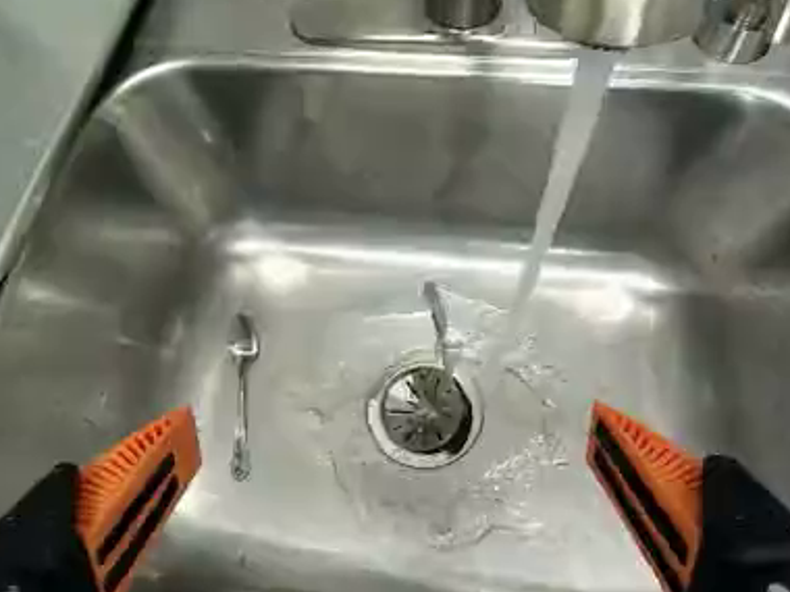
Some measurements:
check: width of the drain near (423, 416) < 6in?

yes

